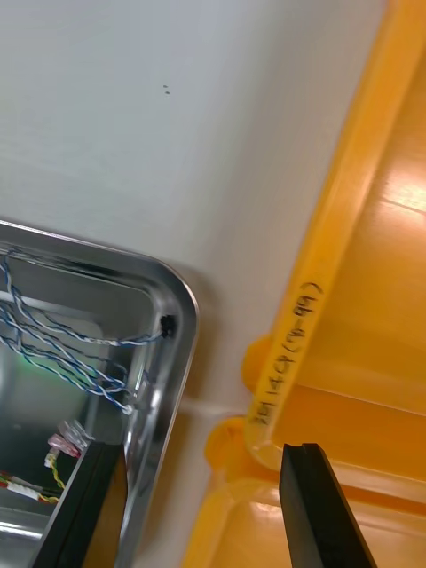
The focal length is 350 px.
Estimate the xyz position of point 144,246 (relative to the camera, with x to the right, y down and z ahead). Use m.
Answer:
(-0.038, -0.024, 0.220)

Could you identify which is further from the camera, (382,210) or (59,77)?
(382,210)

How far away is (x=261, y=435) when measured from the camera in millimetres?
178

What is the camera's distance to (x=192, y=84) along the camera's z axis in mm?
197

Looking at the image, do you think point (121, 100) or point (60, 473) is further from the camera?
point (60, 473)

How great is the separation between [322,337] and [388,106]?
0.145 meters

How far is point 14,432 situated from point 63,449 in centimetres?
3.7

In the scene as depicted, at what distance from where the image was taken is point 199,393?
24.8 centimetres

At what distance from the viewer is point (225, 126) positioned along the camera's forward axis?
0.203m

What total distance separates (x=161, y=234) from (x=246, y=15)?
0.129m

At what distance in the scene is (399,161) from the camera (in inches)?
8.23

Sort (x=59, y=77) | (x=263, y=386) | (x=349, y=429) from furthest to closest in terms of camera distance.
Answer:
(x=349, y=429), (x=59, y=77), (x=263, y=386)

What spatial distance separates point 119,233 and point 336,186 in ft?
0.427

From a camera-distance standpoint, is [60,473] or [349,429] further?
[60,473]

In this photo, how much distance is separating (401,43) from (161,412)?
0.218 meters

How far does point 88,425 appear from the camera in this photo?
0.825 ft

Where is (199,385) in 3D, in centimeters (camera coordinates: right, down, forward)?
(-0.4, 7.2, 24.7)

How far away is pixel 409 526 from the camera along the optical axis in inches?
7.69

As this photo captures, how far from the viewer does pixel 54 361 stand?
238mm

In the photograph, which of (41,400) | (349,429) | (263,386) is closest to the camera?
(263,386)

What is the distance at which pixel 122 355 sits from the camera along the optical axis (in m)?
0.238

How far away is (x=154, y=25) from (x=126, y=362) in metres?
0.203

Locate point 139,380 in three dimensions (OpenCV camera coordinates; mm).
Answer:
(-45, 67, 242)
